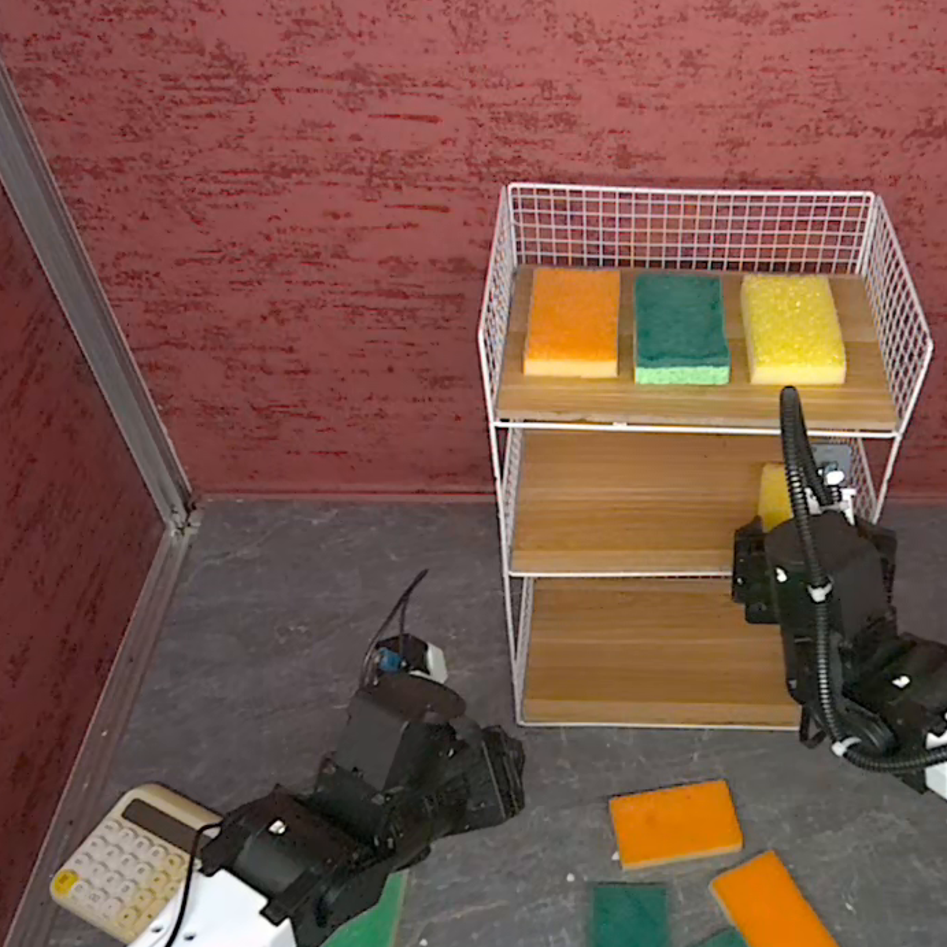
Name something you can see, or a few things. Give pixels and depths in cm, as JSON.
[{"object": "dark green sponge upright", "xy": [628, 928], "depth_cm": 89.1}]
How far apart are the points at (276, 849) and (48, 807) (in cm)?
61.6
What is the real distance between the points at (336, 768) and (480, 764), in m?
0.131
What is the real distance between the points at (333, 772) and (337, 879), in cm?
7.0
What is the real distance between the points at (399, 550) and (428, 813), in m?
0.598
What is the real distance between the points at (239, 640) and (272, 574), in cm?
8.9
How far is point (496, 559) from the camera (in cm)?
83.6
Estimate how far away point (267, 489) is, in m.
1.281
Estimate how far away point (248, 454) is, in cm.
123.4
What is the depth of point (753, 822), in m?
0.972
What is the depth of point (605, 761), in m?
1.010
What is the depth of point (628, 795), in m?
0.964
